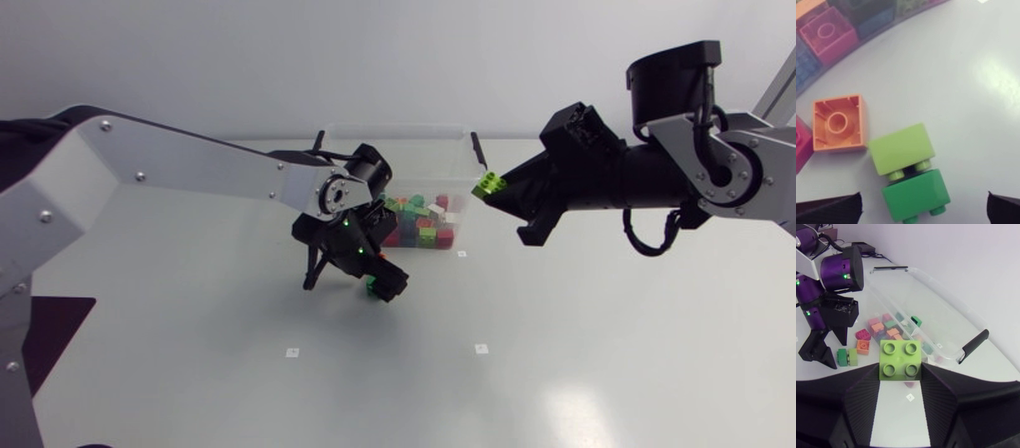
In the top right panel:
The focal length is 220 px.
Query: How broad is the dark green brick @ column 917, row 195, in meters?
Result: The dark green brick @ column 917, row 195 has a width of 0.019 meters.
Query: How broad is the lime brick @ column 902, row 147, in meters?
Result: The lime brick @ column 902, row 147 has a width of 0.019 meters.
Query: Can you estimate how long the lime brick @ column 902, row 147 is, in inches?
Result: The estimate for the length of the lime brick @ column 902, row 147 is 1.2 inches.
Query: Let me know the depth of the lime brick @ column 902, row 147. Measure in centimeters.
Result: From the viewpoint of this photo, the lime brick @ column 902, row 147 is 11.1 centimeters away.
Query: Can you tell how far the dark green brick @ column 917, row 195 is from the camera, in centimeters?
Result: The distance between the lens and the dark green brick @ column 917, row 195 is 10.8 centimeters.
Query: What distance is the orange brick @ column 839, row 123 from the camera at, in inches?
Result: The camera is separated from the orange brick @ column 839, row 123 by 5.0 inches.
